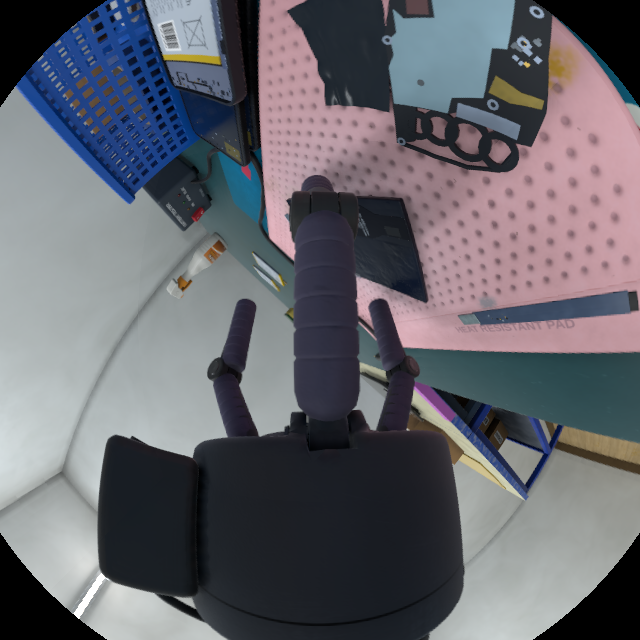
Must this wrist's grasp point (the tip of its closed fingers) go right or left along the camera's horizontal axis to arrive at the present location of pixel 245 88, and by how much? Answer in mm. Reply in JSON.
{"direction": "left", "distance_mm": 29}

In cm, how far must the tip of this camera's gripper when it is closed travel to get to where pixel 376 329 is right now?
4.8

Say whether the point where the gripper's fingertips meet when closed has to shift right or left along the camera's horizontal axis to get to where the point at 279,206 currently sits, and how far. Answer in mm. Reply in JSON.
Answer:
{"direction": "left", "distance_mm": 28}

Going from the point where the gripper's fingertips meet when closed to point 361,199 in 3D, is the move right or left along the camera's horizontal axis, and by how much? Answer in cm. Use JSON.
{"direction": "right", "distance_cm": 2.2}

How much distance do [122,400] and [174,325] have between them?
0.449m

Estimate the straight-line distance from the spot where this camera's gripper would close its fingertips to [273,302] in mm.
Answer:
729

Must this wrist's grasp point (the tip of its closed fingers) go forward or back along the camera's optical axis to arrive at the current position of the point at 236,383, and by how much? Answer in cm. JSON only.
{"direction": "back", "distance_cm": 1.9}

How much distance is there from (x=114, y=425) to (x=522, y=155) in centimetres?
129.9

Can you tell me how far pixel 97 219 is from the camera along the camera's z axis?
1.053 ft

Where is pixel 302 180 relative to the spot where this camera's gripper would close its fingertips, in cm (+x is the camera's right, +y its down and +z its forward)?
(-0.6, -5.5, -1.5)

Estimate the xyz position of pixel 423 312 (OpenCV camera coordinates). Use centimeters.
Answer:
(6.6, -0.5, 13.8)

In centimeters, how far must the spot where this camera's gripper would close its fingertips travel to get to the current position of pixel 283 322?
72.2

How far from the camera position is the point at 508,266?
62 mm

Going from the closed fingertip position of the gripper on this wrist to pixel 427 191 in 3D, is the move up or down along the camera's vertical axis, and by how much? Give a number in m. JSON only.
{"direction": "up", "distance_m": 0.022}

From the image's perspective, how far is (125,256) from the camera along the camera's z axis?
0.495m

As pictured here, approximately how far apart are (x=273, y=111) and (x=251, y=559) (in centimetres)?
14.8

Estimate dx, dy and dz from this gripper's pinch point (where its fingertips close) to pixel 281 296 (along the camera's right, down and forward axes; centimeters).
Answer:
(-10.9, -4.5, 54.0)

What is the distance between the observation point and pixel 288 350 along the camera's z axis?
834 mm

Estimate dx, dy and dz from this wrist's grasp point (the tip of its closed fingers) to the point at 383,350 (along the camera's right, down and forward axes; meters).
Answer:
(0.039, 0.041, -0.003)

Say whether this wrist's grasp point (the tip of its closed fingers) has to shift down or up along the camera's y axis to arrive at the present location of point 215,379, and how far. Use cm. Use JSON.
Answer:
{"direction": "down", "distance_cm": 5.4}
